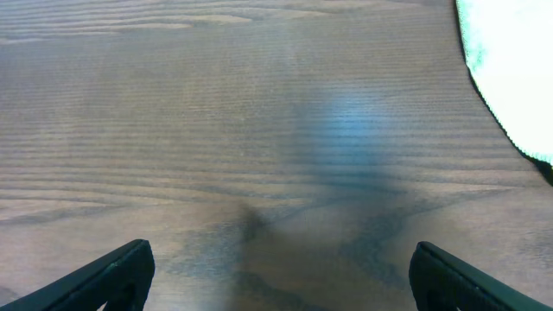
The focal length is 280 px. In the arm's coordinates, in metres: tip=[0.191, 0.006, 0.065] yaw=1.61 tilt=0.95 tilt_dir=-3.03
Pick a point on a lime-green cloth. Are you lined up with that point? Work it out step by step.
Lime-green cloth: at (505, 25)
Where the gripper would land, going straight down: (288, 276)
Error right in the picture: about 0.185 m
Error up in the picture: about 0.194 m
Picture right, in the arm's axes = (cos(yaw), sin(yaw)) = (cos(1.61), sin(1.61)) = (-0.039, 0.999)
Picture up, in the arm's axes = (-sin(yaw), cos(yaw)) = (-0.999, -0.039)
Move = error right * picture right + error up * picture up = 0.185 * (-0.039, 0.999) + 0.194 * (-0.999, -0.039) = (-0.201, 0.177) m
New position = tip + move = (0.191, 0.006) + (-0.201, 0.177) = (-0.010, 0.183) m
Length of the move = sqrt((-0.201)^2 + 0.177^2) = 0.268 m
Lined up (within 0.02 m)? 0.268 >= 0.02, so no
